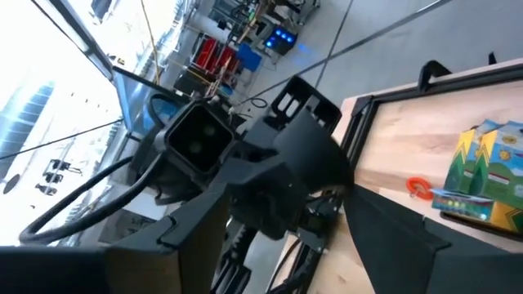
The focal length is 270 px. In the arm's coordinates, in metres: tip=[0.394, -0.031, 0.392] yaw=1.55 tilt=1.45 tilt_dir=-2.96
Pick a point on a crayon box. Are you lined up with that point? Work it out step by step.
Crayon box: pixel (483, 181)
Going straight down, the gripper lands: right of the image
Error right in the image ≈ 0.007 m (measured parallel to the ground, though from here the point appears left of the landing spot)
Error up in the image ≈ 0.187 m
Image right, in the arm's axes = (cos(yaw), sin(yaw)) = (cos(1.55), sin(1.55)) = (0.021, 1.000)
Image up, in the arm's axes = (-sin(yaw), cos(yaw)) = (-1.000, 0.021)
Move = error right × image right + error up × image up = 0.007 × (0.021, 1.000) + 0.187 × (-1.000, 0.021) = (-0.187, 0.011) m
Goal = tip + move = (0.394, -0.031) + (-0.187, 0.011) = (0.207, -0.020) m
Distance to move = √((-0.187)² + 0.011²) = 0.187 m
Lined up (within 0.02 m)? 0.187 ≥ 0.02, so no
